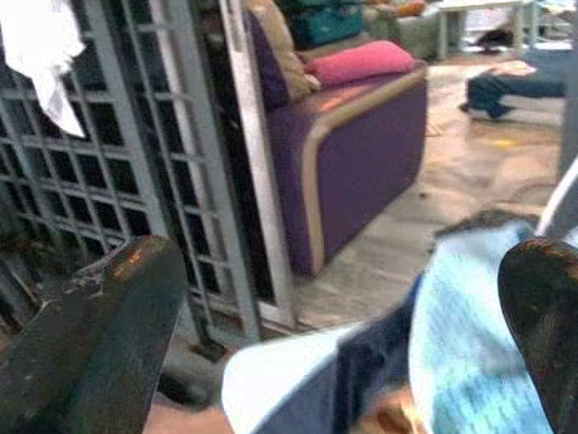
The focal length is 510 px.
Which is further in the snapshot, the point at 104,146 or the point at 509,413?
the point at 104,146

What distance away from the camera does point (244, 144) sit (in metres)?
1.151

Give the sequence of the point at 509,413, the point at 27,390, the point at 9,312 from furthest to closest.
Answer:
1. the point at 9,312
2. the point at 509,413
3. the point at 27,390

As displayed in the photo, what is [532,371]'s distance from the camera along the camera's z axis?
0.297 ft

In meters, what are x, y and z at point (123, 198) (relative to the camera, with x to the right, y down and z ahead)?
(-0.395, -0.045, 1.249)

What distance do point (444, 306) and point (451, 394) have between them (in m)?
0.055

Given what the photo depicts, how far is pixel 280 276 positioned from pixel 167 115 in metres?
0.460

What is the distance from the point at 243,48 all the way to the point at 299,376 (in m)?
0.831

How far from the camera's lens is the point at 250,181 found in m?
1.188

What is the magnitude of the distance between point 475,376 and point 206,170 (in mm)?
910

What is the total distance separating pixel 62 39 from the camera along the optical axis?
3.465ft

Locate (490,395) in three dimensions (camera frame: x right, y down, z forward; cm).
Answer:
(8.8, 7.8, 21.9)

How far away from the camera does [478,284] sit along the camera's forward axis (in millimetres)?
277

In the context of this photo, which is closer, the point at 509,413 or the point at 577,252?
the point at 577,252

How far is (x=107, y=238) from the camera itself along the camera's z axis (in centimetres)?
137.1

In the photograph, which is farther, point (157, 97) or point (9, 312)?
point (9, 312)

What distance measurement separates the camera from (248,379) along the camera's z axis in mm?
410

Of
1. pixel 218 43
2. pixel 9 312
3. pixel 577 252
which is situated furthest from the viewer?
pixel 9 312

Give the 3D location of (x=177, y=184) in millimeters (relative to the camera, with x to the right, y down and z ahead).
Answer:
(-245, -73, 1153)

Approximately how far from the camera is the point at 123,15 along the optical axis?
3.303 feet

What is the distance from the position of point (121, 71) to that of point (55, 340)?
1.067m

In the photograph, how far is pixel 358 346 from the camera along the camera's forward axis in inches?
11.84
